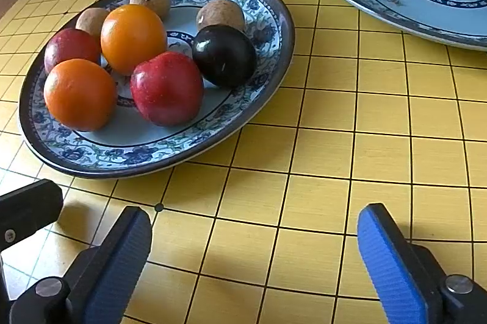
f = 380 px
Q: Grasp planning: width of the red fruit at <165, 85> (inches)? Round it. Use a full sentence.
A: To fit around the red fruit at <165, 85>, the fingers should spread 1 inch.
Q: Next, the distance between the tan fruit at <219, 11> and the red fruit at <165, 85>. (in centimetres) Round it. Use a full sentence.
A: The tan fruit at <219, 11> and the red fruit at <165, 85> are 5 centimetres apart.
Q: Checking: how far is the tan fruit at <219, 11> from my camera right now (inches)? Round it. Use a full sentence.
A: Relative to the camera, the tan fruit at <219, 11> sits at a depth of 7 inches.
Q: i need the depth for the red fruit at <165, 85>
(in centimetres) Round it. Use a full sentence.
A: The distance from the camera to the red fruit at <165, 85> is 14 centimetres.
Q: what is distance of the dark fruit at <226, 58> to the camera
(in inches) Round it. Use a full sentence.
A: The distance from the camera to the dark fruit at <226, 58> is 6 inches.
